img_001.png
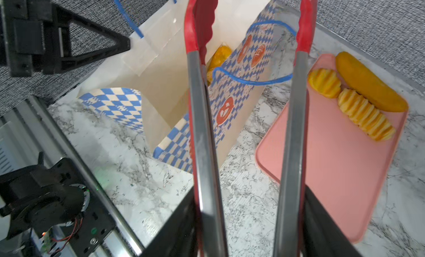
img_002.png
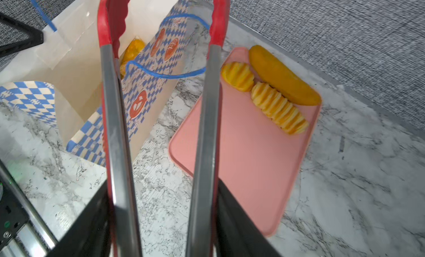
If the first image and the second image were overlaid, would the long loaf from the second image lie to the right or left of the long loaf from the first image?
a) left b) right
a

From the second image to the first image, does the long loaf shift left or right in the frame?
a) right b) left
a

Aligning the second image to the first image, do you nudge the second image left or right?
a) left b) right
b

